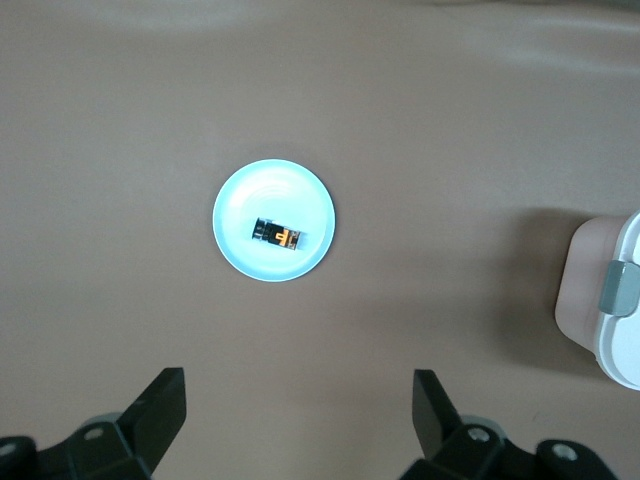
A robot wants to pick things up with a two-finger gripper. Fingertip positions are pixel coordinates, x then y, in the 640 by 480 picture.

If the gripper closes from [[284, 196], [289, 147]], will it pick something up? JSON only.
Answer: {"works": true}

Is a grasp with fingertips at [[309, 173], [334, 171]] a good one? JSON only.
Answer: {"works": false, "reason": "finger_hits_object"}

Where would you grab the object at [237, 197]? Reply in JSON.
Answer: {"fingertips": [[265, 154], [270, 188]]}

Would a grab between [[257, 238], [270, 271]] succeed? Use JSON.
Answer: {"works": false, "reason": "finger_hits_object"}

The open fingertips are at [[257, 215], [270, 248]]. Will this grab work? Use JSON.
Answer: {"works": true}

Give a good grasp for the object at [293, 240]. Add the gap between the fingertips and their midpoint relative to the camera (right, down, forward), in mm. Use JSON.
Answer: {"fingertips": [[272, 248], [282, 218]], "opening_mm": 49, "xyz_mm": [-70, -16, 598]}

